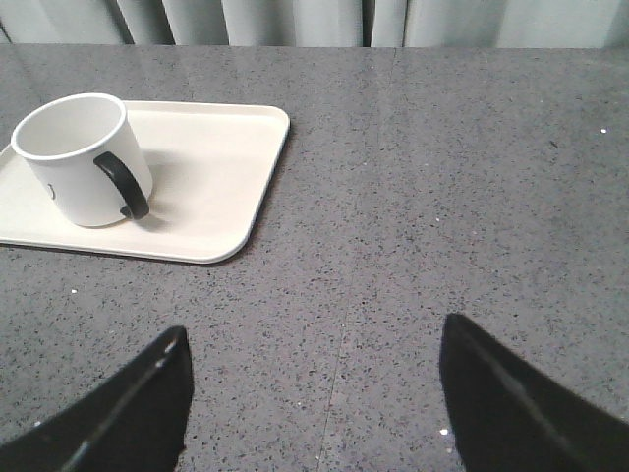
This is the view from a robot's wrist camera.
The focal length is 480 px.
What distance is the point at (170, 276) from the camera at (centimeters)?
40.0
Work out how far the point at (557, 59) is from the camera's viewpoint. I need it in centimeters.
56.5
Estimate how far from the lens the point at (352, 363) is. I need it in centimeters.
33.3
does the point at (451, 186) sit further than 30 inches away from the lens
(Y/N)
N.
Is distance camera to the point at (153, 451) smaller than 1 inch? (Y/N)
N.
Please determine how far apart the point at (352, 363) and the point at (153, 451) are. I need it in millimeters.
256
